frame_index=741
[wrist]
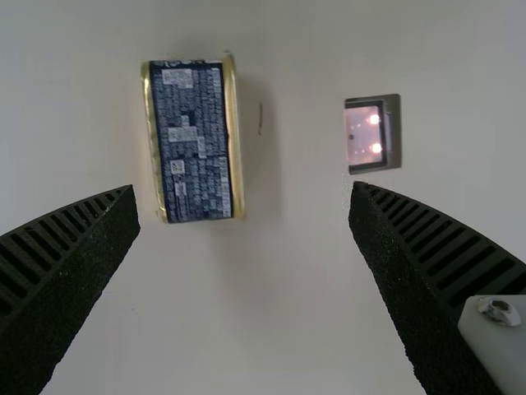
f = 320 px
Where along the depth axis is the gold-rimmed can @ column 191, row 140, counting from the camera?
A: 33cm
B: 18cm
B
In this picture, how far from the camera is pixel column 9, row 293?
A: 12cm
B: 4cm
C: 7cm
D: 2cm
C
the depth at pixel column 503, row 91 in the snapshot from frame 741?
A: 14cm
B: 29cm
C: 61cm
B
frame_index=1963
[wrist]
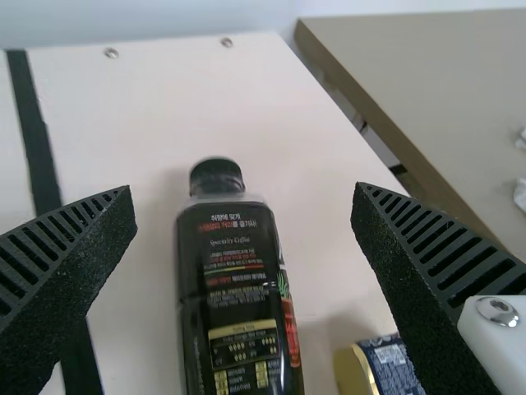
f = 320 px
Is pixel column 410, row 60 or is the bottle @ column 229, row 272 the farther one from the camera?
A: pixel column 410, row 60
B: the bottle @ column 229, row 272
A
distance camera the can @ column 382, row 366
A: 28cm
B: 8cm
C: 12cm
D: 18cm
D
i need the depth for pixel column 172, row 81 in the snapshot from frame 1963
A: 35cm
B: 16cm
A
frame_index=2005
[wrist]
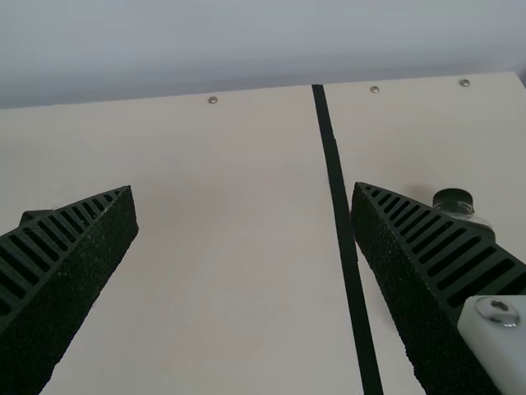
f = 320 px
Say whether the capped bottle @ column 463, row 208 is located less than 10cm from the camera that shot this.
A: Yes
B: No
B
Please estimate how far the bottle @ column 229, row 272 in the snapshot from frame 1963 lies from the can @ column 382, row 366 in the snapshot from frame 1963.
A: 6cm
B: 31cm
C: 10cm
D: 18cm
C
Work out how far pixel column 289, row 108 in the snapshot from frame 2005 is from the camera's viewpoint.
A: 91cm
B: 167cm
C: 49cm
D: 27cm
C
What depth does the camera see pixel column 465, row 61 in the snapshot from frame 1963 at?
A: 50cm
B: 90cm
A
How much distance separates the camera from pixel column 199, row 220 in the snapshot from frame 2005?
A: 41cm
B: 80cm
A
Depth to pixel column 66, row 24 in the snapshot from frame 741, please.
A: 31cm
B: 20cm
B
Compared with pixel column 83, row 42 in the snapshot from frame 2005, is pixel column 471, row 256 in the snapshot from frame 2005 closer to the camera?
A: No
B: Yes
B
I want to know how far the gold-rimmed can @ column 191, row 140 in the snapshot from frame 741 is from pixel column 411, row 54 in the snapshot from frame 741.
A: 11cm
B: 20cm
B
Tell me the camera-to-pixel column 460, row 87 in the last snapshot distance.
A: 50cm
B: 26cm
A
